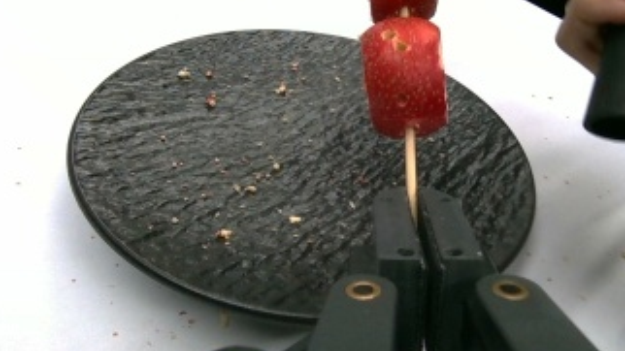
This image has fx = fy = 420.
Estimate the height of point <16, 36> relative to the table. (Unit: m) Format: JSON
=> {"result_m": 0.000}
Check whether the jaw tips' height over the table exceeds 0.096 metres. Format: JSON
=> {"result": false}
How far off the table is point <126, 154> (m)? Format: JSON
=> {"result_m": 0.018}
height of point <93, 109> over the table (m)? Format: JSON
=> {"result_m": 0.023}
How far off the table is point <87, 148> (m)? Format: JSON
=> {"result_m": 0.022}
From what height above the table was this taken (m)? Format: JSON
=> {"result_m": 0.140}
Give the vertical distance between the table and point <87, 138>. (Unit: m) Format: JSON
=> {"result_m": 0.022}
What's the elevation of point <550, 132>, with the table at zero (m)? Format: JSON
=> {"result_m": 0.000}
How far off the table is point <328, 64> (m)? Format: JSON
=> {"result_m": 0.015}
